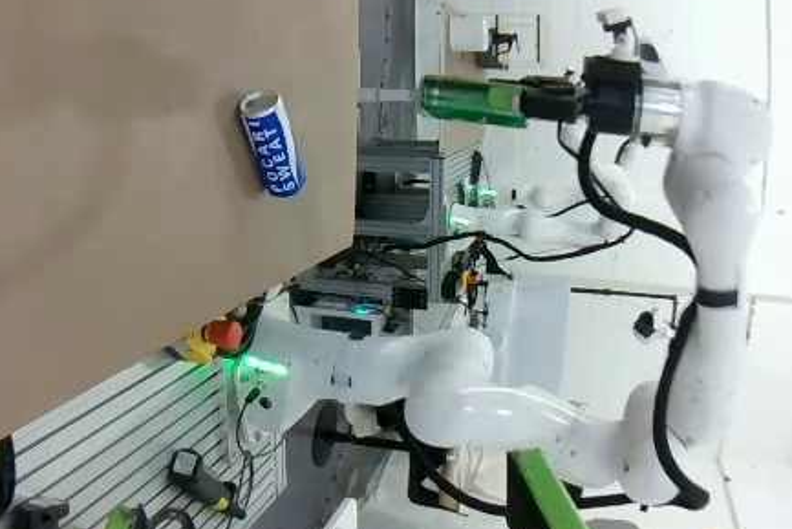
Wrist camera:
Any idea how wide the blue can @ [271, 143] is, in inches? 2.1 inches wide.
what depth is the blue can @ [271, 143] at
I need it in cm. It's roughly 76.9 centimeters from the lens.
